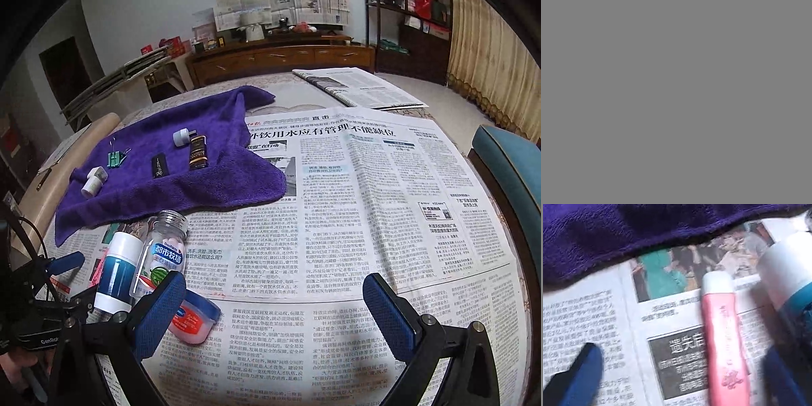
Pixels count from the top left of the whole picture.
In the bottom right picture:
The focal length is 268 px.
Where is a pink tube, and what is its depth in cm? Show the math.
Pixel: (726, 358)
Edges: (707, 367), (746, 363)
Apparent size = √((746 - 707)² + (367 - 363)²) = 39 px
Physical size ≈ 1.7 cm
Distance from the camera = focal length · physical size / apparent size = 268 · 1.7 / 39 = 11.7 cm
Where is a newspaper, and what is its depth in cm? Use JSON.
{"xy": [566, 350], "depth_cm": 12.2}
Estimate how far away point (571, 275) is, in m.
0.138
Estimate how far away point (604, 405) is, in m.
0.108
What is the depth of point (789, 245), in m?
0.115
